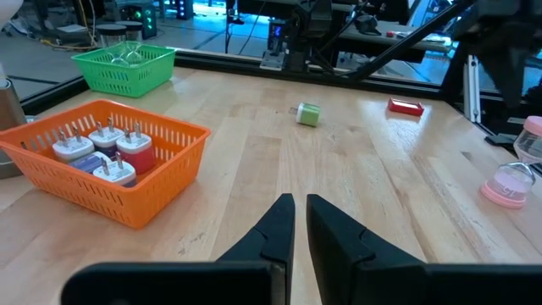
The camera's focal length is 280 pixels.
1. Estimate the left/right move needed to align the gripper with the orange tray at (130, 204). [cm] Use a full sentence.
To line the gripper up with the orange tray, it needs to move 11.9 cm to the left.
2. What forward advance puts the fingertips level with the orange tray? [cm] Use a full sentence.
The remaining forward travel before the fingers are even with the orange tray is 8.6 cm.
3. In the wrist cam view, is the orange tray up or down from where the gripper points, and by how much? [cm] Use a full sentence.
Relative to where the jaws point in the wrist view, the orange tray is 5.1 cm down.
